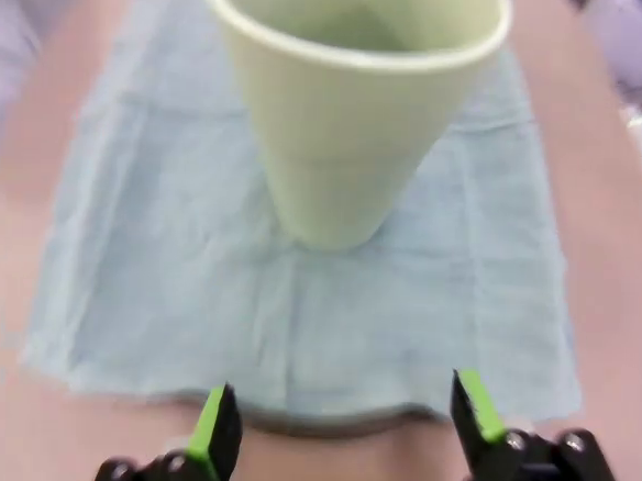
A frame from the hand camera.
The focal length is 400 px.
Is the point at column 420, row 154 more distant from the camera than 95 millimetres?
Yes
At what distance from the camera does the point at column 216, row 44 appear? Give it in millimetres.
The camera is 286 millimetres from the point at column 216, row 44.
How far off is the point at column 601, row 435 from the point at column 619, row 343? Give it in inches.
Roughly 2.7 inches in a straight line.
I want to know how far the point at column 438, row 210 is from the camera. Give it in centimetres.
The depth is 24.6 centimetres.
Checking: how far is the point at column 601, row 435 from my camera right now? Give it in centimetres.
Close to 20.7 centimetres.
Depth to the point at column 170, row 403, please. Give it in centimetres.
It's 20.7 centimetres away.
